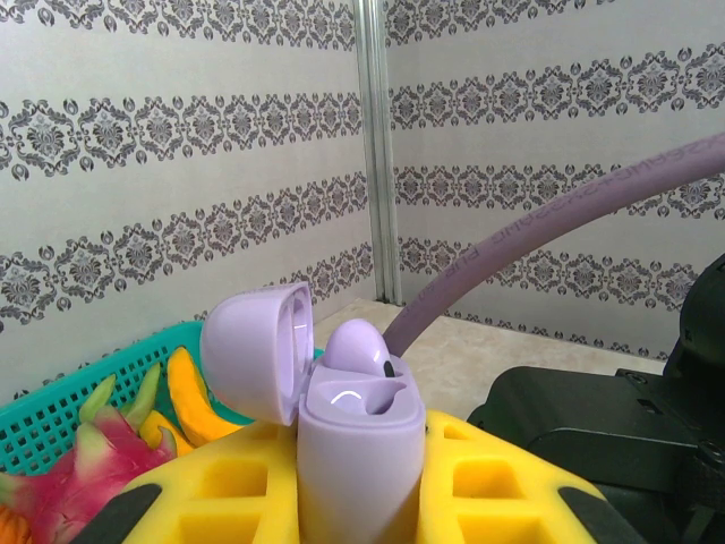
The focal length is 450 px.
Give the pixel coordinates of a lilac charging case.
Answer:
(358, 448)

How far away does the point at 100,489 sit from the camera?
316mm

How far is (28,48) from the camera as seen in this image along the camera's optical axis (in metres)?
0.41

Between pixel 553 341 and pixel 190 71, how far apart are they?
60.2 cm

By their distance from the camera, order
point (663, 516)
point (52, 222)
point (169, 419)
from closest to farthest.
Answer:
point (663, 516) → point (52, 222) → point (169, 419)

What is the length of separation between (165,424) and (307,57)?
0.55m

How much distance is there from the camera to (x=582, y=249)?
26.14 inches

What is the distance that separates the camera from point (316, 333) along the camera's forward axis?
73.8cm

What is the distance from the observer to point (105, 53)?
0.46 meters

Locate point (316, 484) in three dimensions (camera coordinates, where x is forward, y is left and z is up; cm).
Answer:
(6.4, 0.6, -3.0)

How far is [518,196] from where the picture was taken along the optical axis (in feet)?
2.29

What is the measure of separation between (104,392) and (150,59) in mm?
368

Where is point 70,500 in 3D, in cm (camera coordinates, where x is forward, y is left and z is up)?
(31.2, 20.1, -15.9)

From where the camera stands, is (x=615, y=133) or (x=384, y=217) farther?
(x=384, y=217)

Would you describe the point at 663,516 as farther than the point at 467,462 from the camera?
Yes

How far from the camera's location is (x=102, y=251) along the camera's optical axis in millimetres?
483

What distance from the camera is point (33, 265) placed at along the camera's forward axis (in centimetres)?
43.3

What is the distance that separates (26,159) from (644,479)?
520 millimetres
